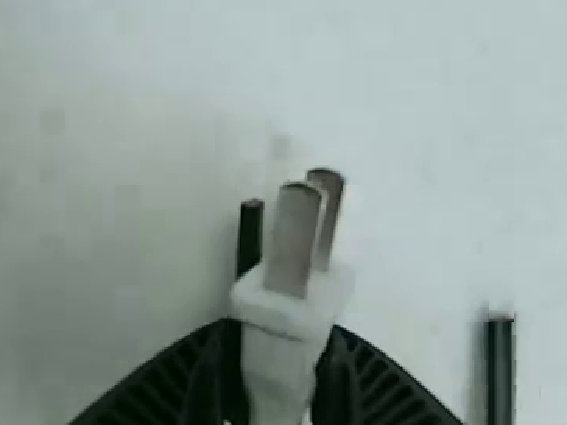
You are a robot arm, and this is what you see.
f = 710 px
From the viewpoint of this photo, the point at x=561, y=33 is 13.5cm away.
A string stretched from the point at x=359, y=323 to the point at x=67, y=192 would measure 6.7cm.
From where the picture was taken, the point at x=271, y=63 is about 13.7cm away.
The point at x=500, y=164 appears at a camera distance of 14.2cm.
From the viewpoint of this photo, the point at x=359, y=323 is 15.1cm away.
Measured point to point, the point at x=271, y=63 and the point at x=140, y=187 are 3.6cm apart.
